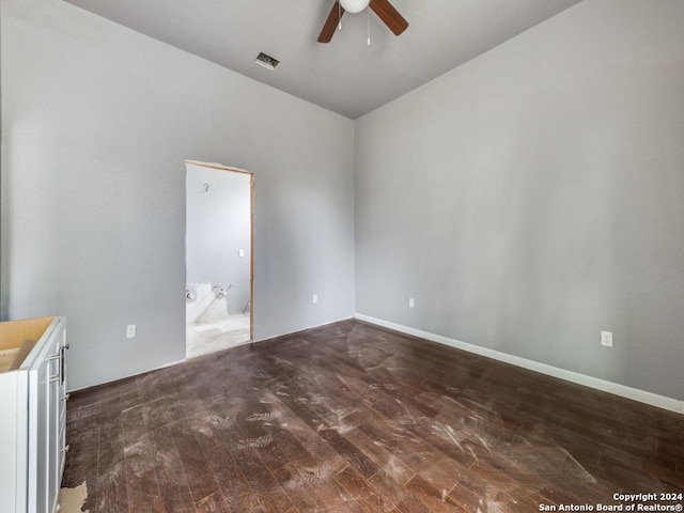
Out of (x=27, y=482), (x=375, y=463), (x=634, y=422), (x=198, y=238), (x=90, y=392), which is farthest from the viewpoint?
(x=198, y=238)

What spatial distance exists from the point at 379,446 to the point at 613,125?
2999 mm

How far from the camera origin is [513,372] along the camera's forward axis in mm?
2641

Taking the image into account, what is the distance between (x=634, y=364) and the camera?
7.12 feet

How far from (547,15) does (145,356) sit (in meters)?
4.82

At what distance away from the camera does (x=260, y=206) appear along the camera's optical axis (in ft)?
11.3

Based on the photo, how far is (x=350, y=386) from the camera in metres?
2.41

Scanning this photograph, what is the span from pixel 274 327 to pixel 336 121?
3.18m

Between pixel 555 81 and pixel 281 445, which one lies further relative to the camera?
pixel 555 81

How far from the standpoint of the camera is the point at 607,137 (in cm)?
225

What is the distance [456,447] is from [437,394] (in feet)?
1.95

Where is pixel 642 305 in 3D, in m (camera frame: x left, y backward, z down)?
(-2.33, -2.14, 0.38)

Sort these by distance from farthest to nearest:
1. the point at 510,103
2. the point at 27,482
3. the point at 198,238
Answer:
the point at 198,238 > the point at 510,103 > the point at 27,482

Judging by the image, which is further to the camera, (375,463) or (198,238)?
(198,238)

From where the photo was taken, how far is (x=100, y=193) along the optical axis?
2412mm

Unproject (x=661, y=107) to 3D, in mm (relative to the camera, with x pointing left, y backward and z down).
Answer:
(-2355, -2039, -1101)

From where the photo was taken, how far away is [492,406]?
211 cm

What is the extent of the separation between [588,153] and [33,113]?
4.48 metres

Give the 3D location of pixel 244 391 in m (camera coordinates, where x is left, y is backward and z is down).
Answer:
(0.83, -2.34, 1.14)

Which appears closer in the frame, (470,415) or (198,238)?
(470,415)

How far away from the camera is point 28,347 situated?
4.50ft

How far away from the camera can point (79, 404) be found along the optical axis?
2135 millimetres

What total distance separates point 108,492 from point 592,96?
13.9ft
